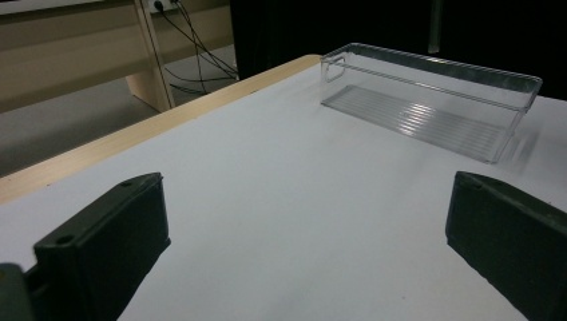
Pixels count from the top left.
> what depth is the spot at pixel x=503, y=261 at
About 77 millimeters from the camera.
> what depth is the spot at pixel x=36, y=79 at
About 1263 millimeters from the camera.
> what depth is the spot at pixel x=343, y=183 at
About 318 millimeters from the camera.
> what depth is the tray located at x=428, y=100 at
About 357 millimeters from the camera.
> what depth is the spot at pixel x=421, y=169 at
About 333 millimeters from the camera.
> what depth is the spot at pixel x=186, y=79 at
About 2135 millimeters from the camera.
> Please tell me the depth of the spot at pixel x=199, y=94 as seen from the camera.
The camera is 1974 millimeters from the spot at pixel x=199, y=94.
